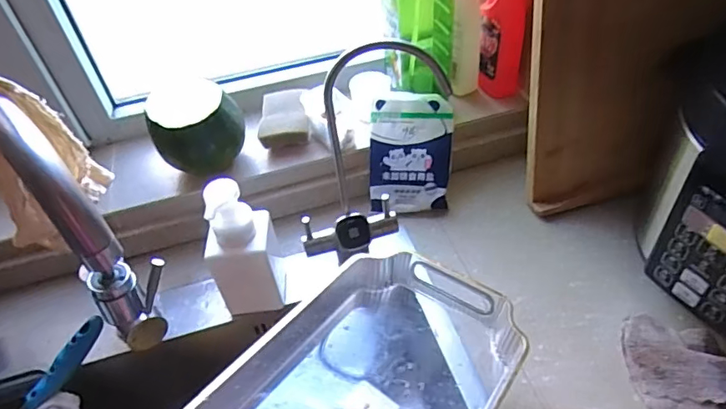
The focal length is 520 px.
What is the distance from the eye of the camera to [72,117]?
2.367 feet

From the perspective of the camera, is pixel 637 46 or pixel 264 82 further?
pixel 264 82

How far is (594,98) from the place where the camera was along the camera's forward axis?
647mm

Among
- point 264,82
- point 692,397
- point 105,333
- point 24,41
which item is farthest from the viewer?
point 264,82

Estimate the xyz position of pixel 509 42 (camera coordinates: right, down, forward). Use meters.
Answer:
(0.203, -0.223, 0.721)

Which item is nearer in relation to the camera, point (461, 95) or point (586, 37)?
point (586, 37)

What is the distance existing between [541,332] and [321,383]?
0.267 m

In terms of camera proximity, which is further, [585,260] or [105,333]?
[585,260]

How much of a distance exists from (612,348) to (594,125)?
276 millimetres

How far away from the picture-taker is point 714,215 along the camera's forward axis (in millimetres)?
467

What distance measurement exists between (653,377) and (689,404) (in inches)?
1.45

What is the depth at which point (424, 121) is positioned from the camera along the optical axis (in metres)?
0.712

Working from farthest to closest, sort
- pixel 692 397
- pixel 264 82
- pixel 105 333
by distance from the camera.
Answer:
1. pixel 264 82
2. pixel 105 333
3. pixel 692 397

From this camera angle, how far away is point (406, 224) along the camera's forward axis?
71.6 centimetres

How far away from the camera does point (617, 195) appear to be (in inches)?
28.24

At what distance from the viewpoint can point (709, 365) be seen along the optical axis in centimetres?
51.5

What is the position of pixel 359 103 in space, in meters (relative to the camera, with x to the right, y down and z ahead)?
(-0.005, -0.144, 0.744)

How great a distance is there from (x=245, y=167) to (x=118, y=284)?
1.269ft

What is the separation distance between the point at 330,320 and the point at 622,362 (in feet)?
1.018

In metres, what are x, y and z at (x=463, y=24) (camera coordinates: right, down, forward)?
(0.136, -0.243, 0.704)

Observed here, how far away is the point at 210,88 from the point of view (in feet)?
2.209

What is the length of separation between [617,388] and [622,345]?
0.153ft

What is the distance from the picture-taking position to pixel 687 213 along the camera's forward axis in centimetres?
49.3
